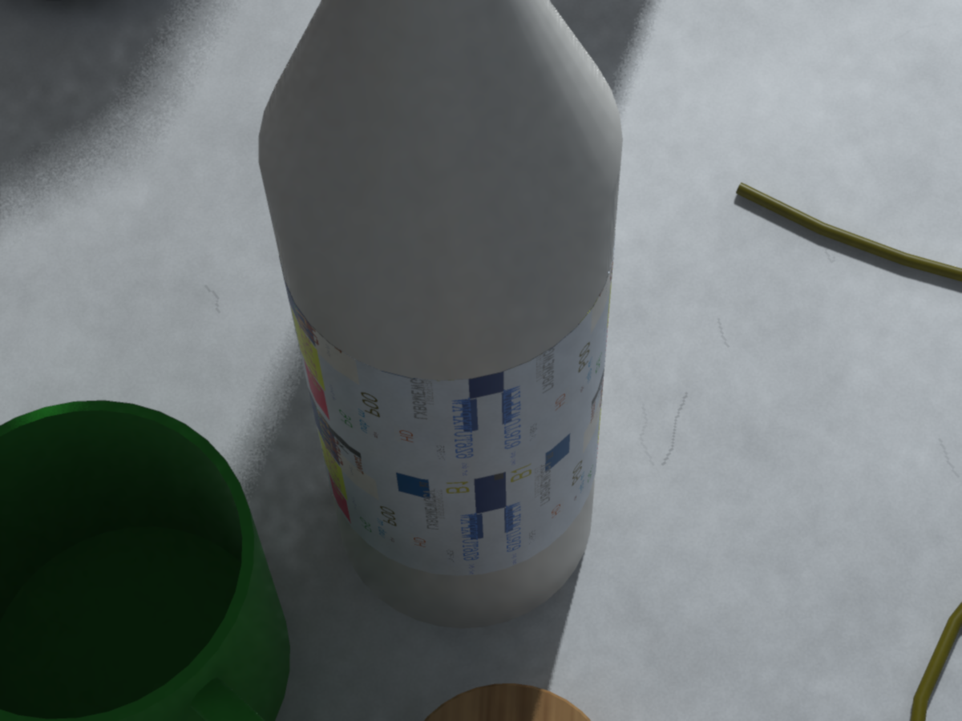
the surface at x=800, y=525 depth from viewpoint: 0.530 m.
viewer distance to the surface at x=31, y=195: 0.594 m.
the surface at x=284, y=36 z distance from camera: 0.624 m.
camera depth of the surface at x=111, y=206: 0.591 m.
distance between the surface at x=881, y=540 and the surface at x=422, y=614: 0.137 m.
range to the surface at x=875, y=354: 0.558 m.
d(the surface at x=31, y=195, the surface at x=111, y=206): 0.027 m.
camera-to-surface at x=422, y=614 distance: 0.512 m.
